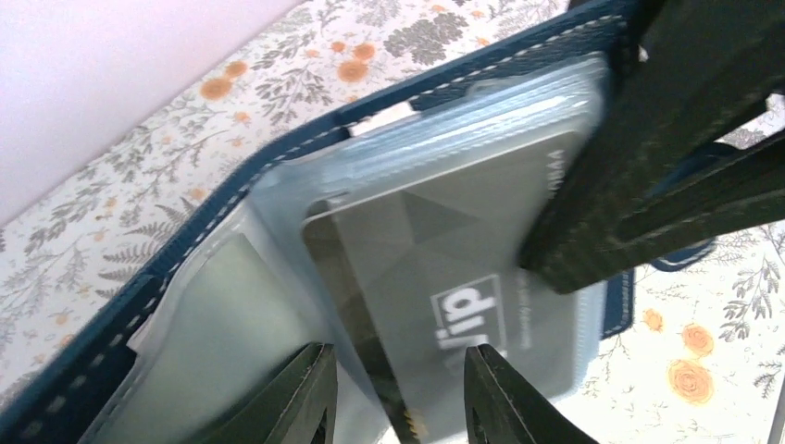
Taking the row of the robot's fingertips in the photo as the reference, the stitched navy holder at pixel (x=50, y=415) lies below it.
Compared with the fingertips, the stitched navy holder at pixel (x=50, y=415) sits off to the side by 2.0 inches to the left.
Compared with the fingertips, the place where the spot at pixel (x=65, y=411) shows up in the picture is lower.
